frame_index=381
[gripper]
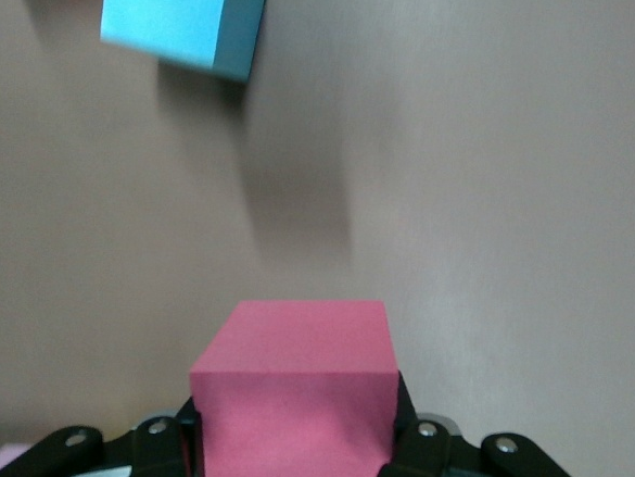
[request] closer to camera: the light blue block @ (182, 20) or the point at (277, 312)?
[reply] The point at (277, 312).
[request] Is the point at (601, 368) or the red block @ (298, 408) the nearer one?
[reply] The red block @ (298, 408).
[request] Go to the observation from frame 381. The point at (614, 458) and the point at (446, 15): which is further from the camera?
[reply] The point at (614, 458).
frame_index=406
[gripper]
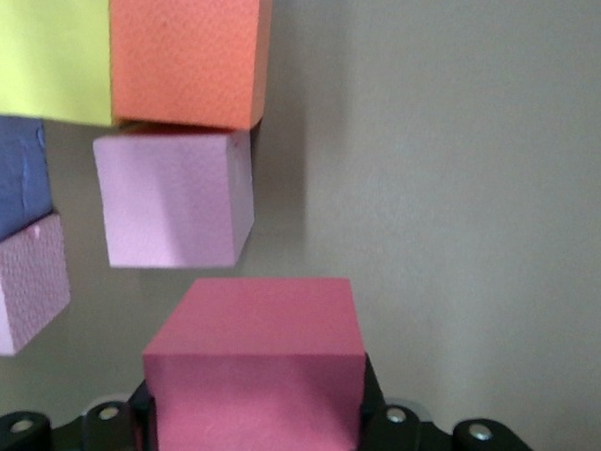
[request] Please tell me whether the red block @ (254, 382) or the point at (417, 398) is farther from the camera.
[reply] The point at (417, 398).
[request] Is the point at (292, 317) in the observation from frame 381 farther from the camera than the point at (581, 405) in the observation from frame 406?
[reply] Nope.
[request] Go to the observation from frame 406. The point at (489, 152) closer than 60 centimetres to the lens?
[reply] Yep.
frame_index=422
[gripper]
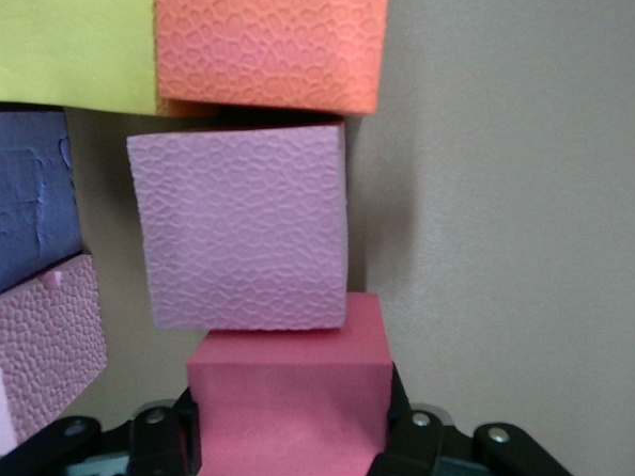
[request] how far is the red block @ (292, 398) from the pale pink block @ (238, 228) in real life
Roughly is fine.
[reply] Approximately 5 centimetres.
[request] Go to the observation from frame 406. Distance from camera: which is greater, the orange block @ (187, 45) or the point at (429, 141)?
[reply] The point at (429, 141).
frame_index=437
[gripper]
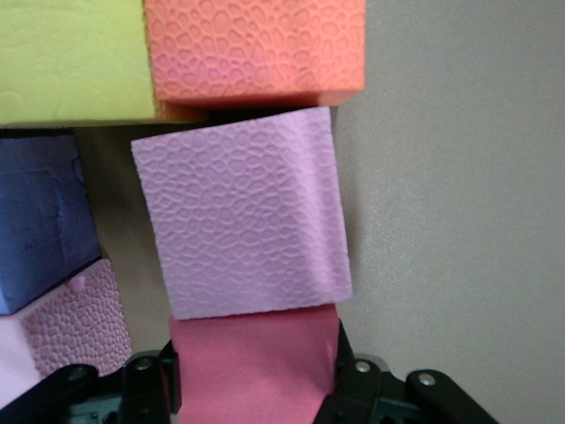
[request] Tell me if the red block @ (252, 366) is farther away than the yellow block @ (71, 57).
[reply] Yep.
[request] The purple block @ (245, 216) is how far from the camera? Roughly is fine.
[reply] Approximately 10 centimetres.
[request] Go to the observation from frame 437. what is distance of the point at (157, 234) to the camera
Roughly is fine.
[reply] Approximately 11 centimetres.
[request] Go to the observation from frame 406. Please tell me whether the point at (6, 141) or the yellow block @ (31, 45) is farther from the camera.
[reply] The point at (6, 141).
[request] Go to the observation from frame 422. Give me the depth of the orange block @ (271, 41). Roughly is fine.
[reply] Approximately 11 centimetres.
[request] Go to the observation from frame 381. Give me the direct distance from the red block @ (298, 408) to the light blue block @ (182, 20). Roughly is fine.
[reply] Approximately 19 centimetres.
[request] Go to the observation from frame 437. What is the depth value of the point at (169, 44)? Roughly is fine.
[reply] Approximately 9 centimetres.
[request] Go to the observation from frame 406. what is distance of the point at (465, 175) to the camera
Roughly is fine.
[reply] Approximately 25 centimetres.
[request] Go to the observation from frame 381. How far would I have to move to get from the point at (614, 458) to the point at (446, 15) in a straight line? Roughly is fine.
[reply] Approximately 32 centimetres.
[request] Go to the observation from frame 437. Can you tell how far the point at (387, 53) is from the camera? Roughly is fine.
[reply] Approximately 15 centimetres.
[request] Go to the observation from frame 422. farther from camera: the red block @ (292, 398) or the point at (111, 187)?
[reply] The point at (111, 187).
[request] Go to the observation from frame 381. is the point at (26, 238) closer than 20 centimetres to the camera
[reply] Nope.
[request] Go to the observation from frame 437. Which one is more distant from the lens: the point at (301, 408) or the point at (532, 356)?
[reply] The point at (532, 356).
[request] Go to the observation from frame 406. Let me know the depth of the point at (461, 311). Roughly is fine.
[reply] Approximately 28 centimetres.
